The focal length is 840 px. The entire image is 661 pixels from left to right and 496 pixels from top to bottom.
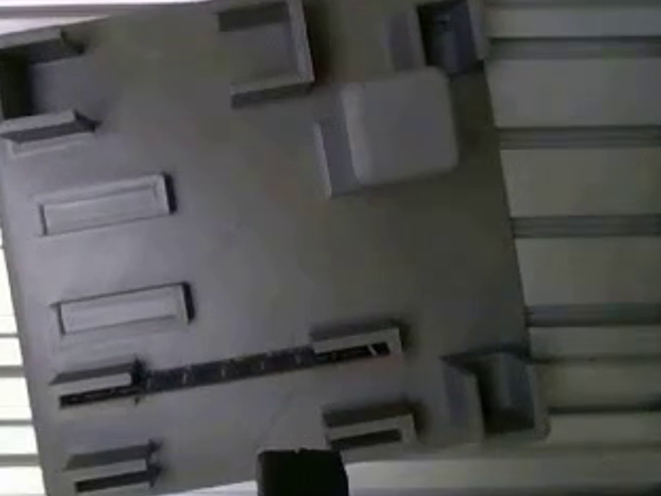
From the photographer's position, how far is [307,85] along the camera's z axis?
1.093 ft

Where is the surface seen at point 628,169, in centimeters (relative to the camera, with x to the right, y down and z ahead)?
(12.9, -3.4, 38.1)

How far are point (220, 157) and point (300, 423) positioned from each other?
11.9 cm

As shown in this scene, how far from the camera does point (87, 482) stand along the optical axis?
337mm

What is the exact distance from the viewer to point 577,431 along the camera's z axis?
1.255 feet

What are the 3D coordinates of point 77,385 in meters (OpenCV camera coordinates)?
(-0.102, 0.055, 0.327)

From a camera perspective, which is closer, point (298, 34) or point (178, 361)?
point (298, 34)

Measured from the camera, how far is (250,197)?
35.5cm

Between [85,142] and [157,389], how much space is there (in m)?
0.109

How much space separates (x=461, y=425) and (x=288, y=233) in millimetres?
107

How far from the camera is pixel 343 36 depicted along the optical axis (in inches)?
14.05

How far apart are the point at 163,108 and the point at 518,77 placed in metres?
0.155

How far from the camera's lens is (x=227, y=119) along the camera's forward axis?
35.2 cm

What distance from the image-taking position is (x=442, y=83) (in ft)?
0.734

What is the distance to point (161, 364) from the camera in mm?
353

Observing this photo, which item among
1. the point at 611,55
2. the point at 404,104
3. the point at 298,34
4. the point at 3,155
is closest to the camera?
the point at 404,104

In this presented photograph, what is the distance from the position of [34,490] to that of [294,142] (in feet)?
0.624

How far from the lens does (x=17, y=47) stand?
0.311 metres

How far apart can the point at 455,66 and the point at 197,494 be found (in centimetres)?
21.4

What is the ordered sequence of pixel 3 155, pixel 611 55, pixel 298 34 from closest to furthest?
pixel 298 34, pixel 3 155, pixel 611 55

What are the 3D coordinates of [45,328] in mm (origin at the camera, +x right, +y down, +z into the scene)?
(-121, 34, 345)

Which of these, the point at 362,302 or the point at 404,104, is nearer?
the point at 404,104

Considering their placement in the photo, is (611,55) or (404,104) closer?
(404,104)
